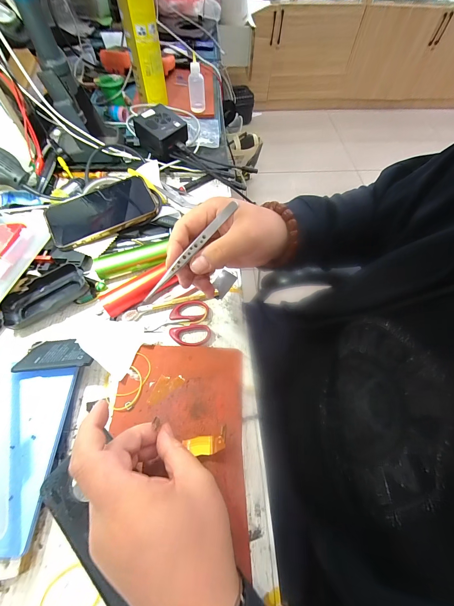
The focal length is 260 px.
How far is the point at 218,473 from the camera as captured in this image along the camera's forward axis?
0.250m

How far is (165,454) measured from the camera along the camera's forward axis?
0.213m

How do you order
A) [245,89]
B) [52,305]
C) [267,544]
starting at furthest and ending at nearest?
[245,89], [52,305], [267,544]

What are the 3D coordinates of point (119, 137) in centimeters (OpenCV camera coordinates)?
(-23.0, -35.3, 55.8)

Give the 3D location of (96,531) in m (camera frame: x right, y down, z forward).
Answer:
(-0.076, 0.134, 0.153)

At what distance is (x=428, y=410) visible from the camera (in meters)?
0.206

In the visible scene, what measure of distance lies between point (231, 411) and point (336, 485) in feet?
0.469

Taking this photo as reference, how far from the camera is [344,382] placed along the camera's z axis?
28.2cm

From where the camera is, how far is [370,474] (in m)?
0.233

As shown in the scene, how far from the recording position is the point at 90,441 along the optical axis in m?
0.169

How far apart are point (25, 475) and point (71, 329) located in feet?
0.557

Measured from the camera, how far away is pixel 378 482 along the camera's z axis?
0.738 ft

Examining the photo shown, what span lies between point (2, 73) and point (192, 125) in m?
0.327

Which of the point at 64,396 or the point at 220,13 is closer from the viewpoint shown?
the point at 64,396

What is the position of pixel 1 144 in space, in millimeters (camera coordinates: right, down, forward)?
(-396, -279, 458)

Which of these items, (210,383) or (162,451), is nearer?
(162,451)

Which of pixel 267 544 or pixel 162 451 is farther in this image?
pixel 267 544

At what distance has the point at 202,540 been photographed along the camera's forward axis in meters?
0.163

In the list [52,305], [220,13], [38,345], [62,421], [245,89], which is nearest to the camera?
[62,421]

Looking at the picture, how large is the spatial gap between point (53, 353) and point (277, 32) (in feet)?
8.326

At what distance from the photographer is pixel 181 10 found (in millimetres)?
882

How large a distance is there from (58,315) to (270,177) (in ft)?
6.125

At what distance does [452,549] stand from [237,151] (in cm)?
171.6
